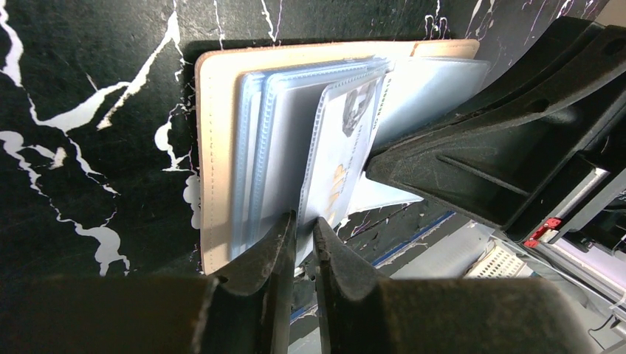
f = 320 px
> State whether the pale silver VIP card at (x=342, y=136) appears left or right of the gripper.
right
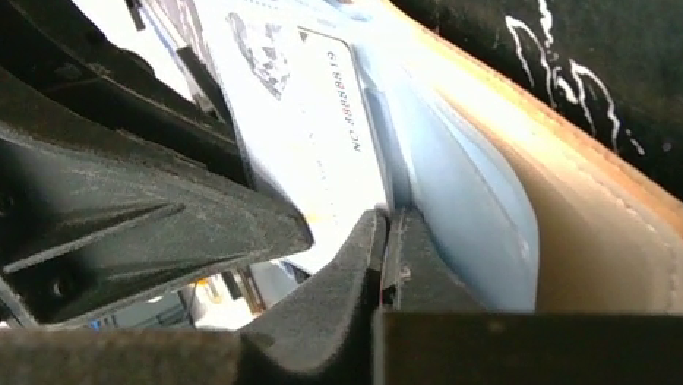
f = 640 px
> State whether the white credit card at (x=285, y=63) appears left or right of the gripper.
left
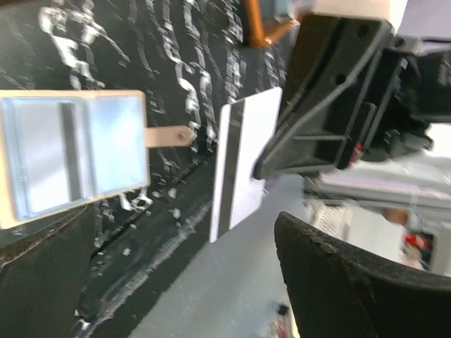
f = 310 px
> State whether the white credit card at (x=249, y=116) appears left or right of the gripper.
right
